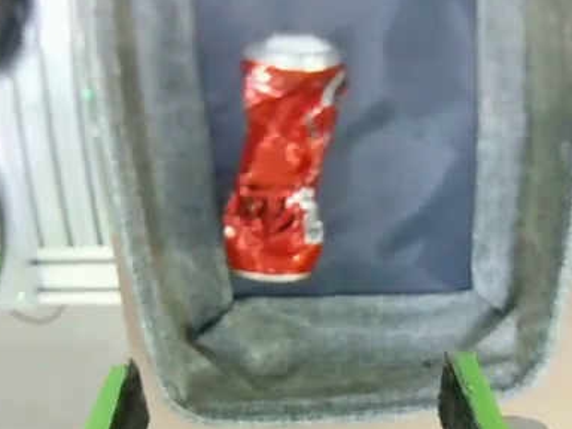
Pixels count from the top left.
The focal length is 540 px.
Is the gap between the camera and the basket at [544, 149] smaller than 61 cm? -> Yes
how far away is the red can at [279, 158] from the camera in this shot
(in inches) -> 10.4 in
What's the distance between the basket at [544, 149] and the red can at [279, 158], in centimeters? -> 14.2 cm
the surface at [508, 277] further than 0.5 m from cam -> No
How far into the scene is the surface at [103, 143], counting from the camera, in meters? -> 0.233 m
